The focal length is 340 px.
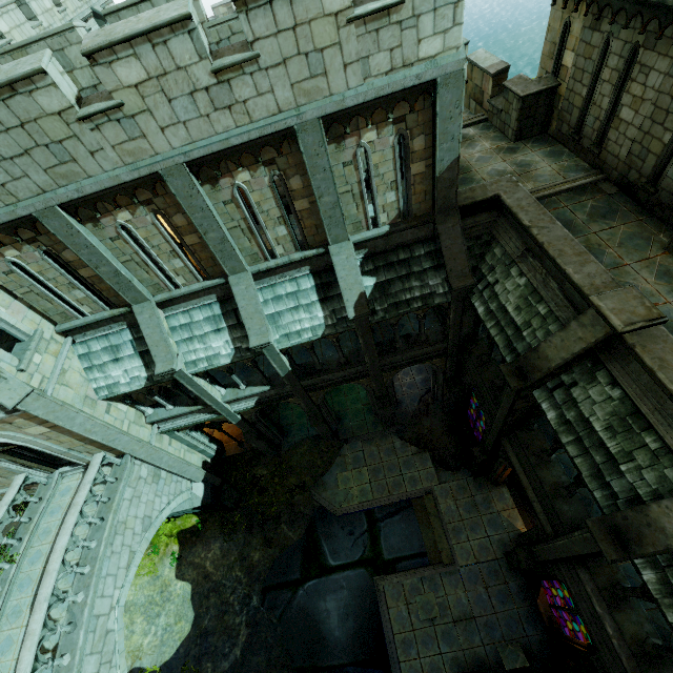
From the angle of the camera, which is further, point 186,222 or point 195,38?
point 186,222

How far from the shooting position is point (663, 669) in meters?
7.08

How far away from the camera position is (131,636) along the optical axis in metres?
14.9

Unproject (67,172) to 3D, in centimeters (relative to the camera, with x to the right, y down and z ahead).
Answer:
(-585, -356, 733)

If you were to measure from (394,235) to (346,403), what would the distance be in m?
11.1

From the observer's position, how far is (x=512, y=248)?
9.61 m

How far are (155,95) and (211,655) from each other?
1924cm

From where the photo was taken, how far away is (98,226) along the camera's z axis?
8.59 m

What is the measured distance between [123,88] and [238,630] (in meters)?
18.8

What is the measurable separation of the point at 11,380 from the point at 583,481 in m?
14.3

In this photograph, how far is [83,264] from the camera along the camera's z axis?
9344 mm

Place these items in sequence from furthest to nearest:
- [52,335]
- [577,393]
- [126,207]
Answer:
[52,335] → [126,207] → [577,393]

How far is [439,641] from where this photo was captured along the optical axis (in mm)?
12727

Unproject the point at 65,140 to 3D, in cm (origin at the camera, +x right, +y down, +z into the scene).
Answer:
(-552, -400, 686)

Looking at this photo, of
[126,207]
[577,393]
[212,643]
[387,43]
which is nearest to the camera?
[387,43]

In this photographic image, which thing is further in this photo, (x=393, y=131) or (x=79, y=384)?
(x=79, y=384)

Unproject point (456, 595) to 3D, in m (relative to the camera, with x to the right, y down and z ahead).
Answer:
(4.78, 10.28, 13.35)

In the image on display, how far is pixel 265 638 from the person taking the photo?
14039 millimetres

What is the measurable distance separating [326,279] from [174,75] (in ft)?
19.9

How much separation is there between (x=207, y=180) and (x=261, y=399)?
8.66 meters

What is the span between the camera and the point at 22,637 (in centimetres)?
985

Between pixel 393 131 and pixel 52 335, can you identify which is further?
pixel 52 335

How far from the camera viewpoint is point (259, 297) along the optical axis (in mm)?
10938
